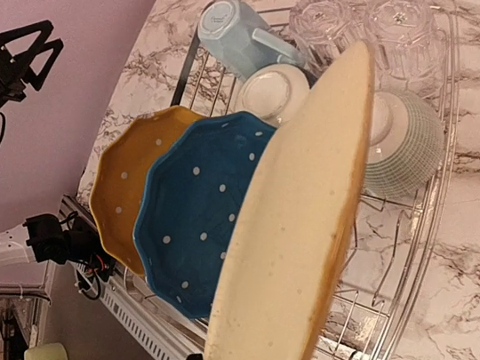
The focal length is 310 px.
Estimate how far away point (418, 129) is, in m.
0.211
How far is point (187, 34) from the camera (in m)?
0.537
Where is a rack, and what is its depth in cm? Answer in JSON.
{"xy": [395, 231], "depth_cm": 28.6}
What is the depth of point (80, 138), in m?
0.734
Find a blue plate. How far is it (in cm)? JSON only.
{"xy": [197, 184], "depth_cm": 26.4}
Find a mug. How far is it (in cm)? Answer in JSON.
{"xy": [45, 359], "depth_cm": 62.8}
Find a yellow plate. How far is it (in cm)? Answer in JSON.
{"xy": [126, 160], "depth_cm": 30.6}
